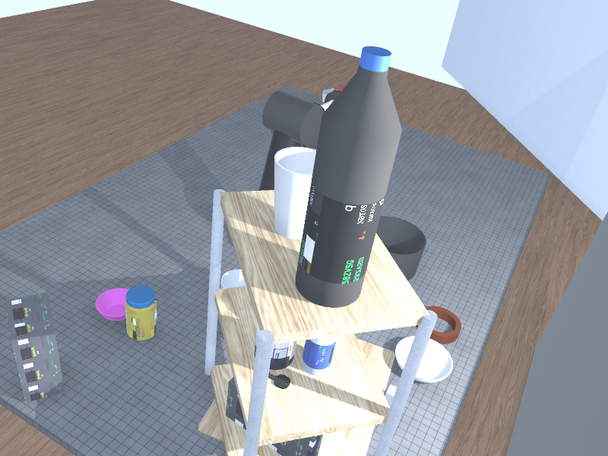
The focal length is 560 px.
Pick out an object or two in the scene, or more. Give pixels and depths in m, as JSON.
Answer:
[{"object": "cup", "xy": [292, 189], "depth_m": 0.759}, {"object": "key", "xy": [280, 381], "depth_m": 0.856}, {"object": "bowl", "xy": [112, 304], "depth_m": 1.244}]

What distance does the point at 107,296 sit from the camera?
123.9 cm

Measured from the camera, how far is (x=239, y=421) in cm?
101.5

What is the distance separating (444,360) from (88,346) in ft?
2.464

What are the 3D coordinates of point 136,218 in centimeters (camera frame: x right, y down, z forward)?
(-45.5, -2.6, 152.6)

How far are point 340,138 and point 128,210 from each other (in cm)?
110.1

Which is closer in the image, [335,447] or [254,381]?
[254,381]

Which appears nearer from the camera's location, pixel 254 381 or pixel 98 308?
pixel 254 381

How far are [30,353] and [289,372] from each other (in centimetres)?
45.5

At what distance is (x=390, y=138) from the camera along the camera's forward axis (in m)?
0.584

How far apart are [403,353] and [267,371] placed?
0.622m

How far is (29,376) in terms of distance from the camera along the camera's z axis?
0.991 m

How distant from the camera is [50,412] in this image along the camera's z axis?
1.013m

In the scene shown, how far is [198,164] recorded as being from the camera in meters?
1.809

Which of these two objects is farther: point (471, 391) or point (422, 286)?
point (471, 391)

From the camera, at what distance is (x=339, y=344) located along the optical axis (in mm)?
938

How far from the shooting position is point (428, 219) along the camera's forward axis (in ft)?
5.657

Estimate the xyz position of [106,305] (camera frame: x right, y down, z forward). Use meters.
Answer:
(-0.434, 0.171, 1.233)
